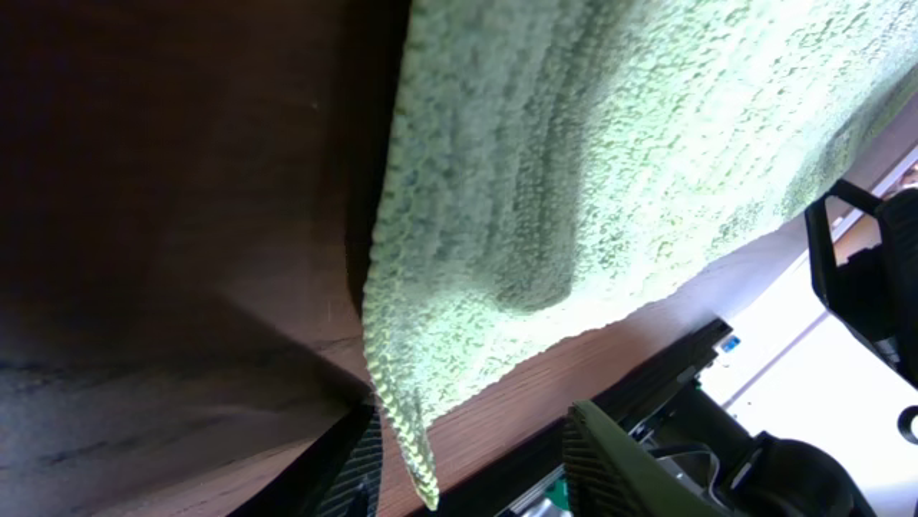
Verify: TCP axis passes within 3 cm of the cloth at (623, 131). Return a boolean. False
